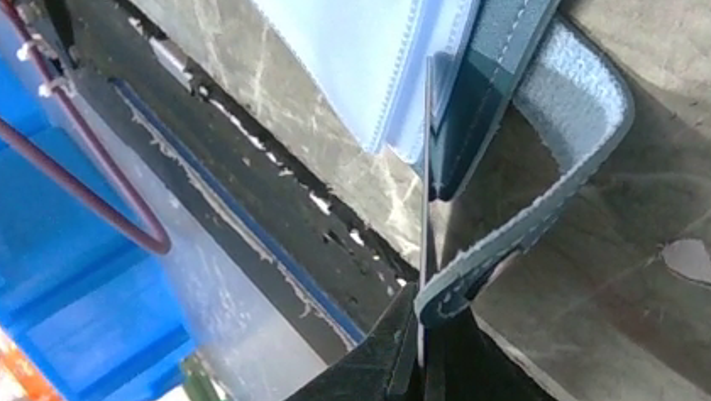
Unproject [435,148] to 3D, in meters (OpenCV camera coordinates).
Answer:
(0.016, -0.010, 0.140)

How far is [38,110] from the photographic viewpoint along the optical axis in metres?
0.623

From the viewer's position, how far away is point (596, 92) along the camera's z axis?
0.342 ft

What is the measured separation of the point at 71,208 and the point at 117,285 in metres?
0.065

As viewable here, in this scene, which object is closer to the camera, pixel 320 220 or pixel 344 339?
pixel 320 220

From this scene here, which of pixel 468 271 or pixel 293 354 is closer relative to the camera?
pixel 468 271

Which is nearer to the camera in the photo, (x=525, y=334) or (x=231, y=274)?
(x=525, y=334)

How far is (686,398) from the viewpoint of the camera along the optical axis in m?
0.130

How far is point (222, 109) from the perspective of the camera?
0.871 ft

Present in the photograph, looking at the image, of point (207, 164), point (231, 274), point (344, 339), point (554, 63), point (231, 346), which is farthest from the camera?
point (231, 346)

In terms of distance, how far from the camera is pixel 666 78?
3.77 inches

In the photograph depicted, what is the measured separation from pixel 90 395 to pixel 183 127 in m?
0.415

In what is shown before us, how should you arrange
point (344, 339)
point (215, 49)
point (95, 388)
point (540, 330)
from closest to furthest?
point (540, 330), point (215, 49), point (344, 339), point (95, 388)

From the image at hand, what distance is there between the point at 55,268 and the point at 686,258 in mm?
514

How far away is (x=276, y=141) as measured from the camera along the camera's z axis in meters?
0.246

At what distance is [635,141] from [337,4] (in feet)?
0.214

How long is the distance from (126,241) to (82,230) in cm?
3.1

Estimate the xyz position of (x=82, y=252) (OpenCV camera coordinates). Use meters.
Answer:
(-0.192, 0.038, 0.558)

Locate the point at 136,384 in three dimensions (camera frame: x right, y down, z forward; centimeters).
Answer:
(-19.3, 16.6, 69.3)

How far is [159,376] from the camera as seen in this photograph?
0.703 meters

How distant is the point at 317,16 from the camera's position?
152mm

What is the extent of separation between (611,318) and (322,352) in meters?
0.197

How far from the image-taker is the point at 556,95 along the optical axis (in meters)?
0.113
